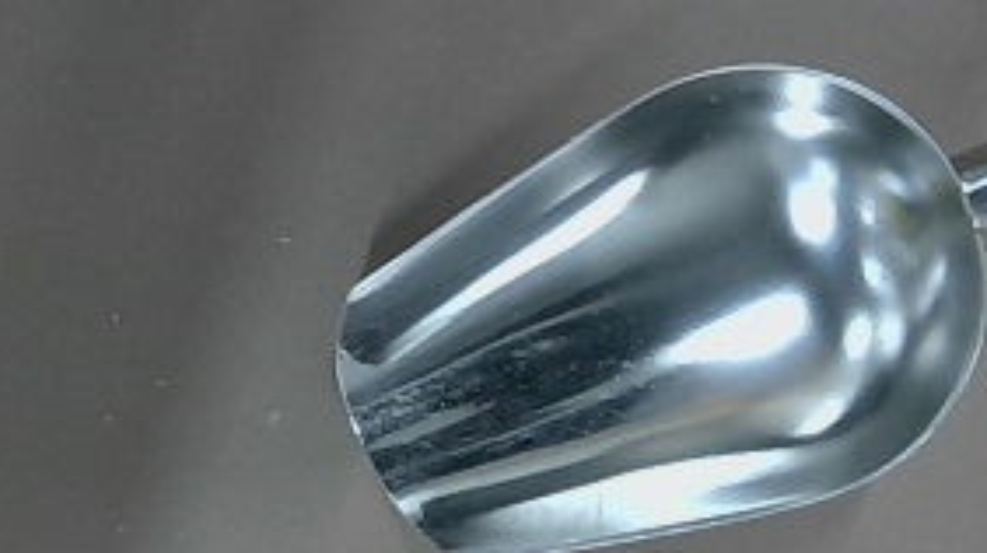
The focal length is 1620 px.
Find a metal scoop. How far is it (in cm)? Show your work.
Location: (708, 316)
Edges: (793, 67), (957, 396)
Size in the image = sqrt((957 - 793)**2 + (396 - 67)**2) = 368 px
Actual size ~ 8.2 cm
Distance = focal length * actual size / size in the image = 1620 * 8.2 / 368 = 36.1 cm
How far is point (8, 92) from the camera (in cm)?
38.2
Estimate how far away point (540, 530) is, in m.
0.38
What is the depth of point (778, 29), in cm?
39.1
